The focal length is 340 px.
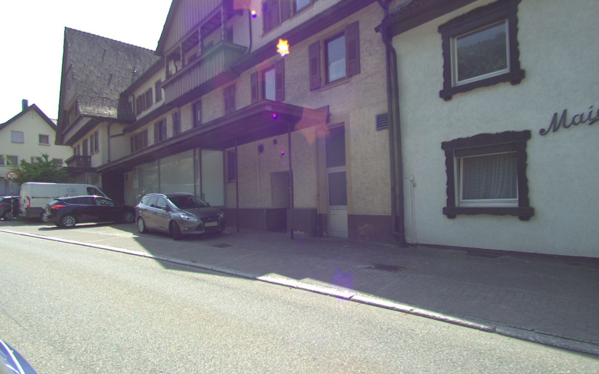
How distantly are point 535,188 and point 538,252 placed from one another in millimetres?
1188

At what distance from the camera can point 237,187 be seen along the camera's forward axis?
566 inches

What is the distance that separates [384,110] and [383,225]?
2956mm

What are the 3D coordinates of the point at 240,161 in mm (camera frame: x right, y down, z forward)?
(-2418, -1030, 14072)

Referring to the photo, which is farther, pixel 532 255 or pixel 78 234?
pixel 78 234

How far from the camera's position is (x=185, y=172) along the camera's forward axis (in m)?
18.1

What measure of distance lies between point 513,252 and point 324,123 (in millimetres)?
5942

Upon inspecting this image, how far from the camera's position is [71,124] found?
1252 inches

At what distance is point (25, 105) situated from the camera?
3983cm

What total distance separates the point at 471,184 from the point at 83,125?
26414 millimetres

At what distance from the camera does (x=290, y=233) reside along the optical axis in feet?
37.3

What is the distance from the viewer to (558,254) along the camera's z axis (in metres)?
6.46

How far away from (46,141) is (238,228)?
41242mm

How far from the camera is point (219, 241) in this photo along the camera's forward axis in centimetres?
1061

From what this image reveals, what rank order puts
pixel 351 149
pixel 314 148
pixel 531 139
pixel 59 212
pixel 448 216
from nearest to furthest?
pixel 531 139, pixel 448 216, pixel 351 149, pixel 314 148, pixel 59 212

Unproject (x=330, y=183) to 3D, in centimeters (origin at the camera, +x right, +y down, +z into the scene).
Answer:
(97, -12, 1086)

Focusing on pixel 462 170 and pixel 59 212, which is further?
pixel 59 212

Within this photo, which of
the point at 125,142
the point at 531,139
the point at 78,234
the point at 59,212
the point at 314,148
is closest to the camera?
the point at 531,139

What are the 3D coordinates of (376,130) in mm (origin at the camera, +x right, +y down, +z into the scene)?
(2069, -1480, 9306)

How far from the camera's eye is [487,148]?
7378 millimetres

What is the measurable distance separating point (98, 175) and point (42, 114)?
79.2 feet

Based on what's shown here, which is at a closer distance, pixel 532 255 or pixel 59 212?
pixel 532 255

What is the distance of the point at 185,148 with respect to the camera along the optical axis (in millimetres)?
14841
